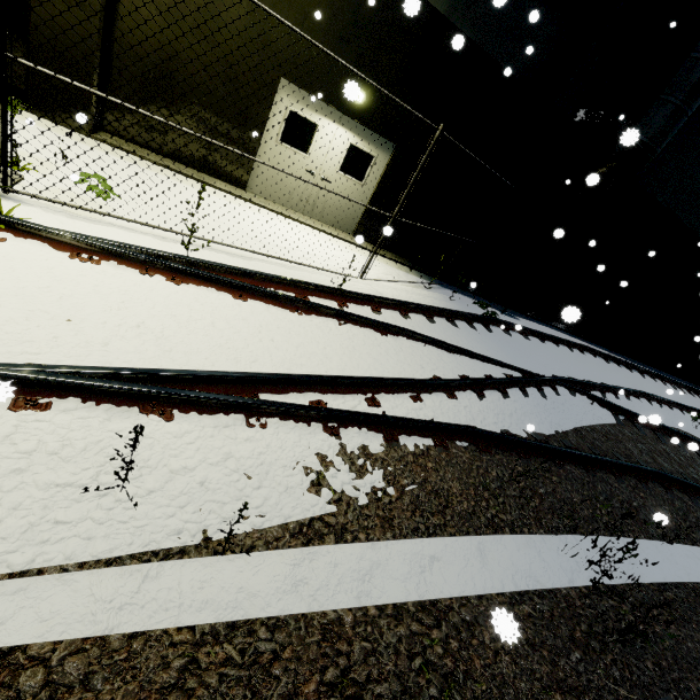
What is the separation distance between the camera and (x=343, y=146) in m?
8.94

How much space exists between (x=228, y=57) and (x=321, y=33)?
1932 mm

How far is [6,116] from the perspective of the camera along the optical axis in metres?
4.04

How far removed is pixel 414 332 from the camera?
6126 mm

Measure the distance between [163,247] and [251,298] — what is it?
4.65 ft

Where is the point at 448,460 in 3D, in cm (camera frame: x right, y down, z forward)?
(112, 126, 415)

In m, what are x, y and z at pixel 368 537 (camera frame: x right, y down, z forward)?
(0.16, 1.56, 3.04)

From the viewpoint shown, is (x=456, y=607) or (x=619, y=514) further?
(x=619, y=514)

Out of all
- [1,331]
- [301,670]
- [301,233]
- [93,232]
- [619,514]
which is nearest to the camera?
[301,670]

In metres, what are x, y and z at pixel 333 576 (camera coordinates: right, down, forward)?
(-0.12, 1.66, 2.68)

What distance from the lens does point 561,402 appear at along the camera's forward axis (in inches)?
281

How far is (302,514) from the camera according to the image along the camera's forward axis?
9.43 ft

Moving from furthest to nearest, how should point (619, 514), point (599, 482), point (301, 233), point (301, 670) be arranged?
point (301, 233) > point (599, 482) > point (619, 514) > point (301, 670)

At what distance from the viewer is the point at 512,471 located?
14.1 ft

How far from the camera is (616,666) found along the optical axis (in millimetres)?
3046

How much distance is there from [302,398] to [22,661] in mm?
2462

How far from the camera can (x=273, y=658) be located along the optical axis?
211 centimetres

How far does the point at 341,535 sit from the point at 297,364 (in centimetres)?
191

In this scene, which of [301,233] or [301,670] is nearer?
[301,670]

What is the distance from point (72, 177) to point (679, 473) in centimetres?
1151

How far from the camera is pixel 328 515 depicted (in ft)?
9.82

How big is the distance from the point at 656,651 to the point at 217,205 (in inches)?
357

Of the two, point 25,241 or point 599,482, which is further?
point 599,482
